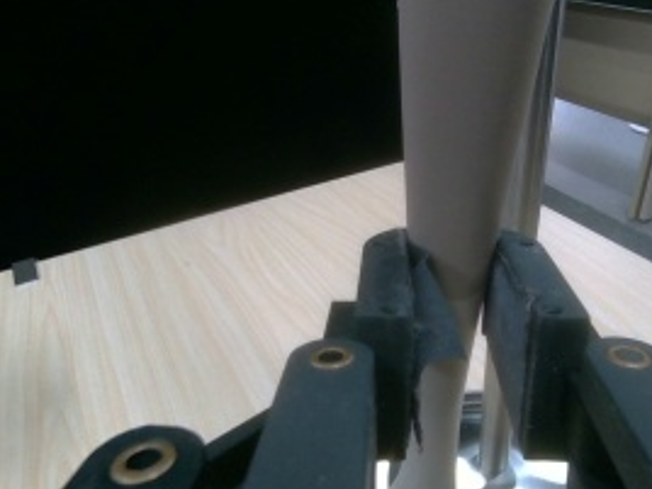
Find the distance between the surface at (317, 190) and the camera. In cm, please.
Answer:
~69.7 cm
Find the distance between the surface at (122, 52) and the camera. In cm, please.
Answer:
~67.8 cm
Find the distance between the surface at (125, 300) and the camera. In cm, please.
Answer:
~53.4 cm
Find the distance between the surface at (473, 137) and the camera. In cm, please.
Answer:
~7.4 cm
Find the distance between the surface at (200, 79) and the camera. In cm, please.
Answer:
~71.1 cm
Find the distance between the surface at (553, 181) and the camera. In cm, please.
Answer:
~207.1 cm
